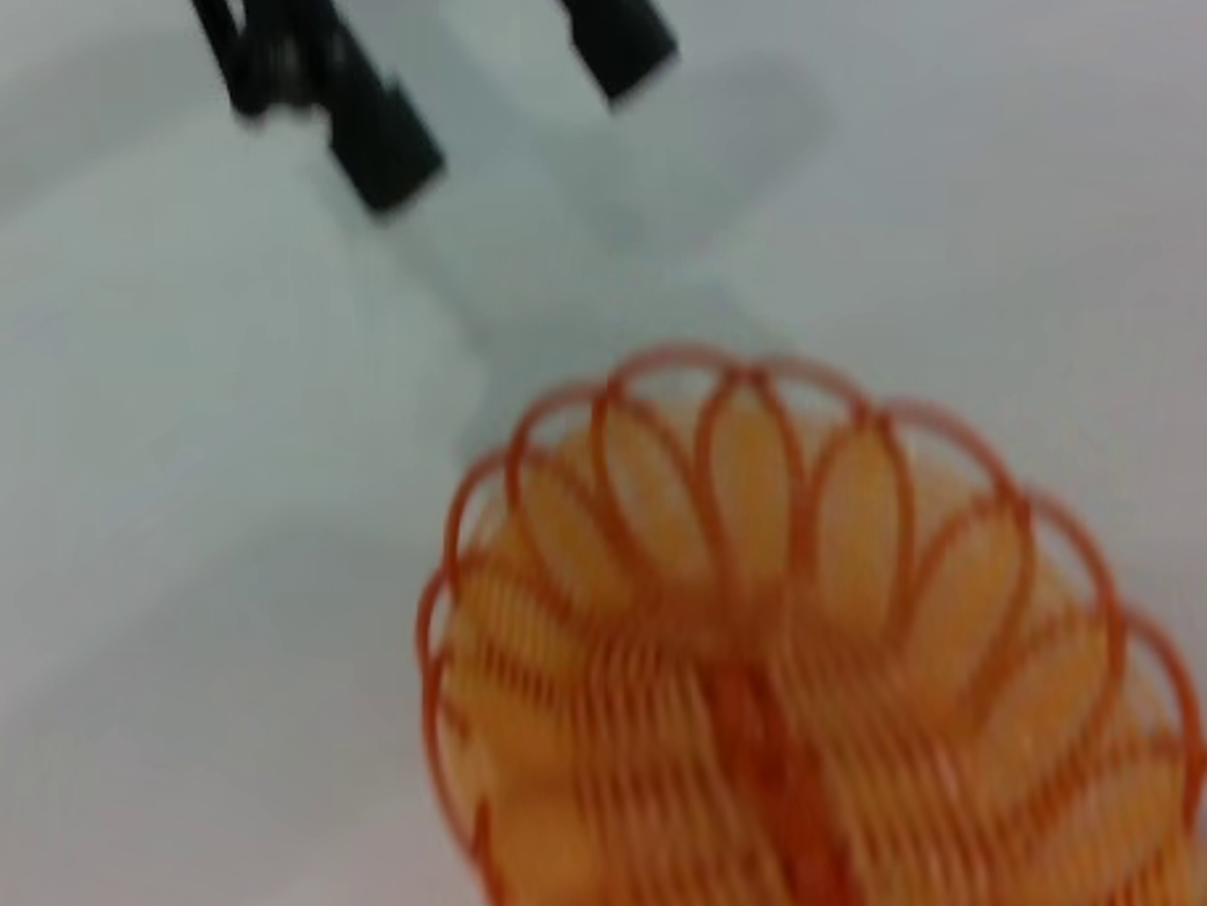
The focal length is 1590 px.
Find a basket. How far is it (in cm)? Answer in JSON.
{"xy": [825, 701], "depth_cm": 34.3}
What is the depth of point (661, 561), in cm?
36.9
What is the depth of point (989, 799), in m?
0.323
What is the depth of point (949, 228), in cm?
48.7
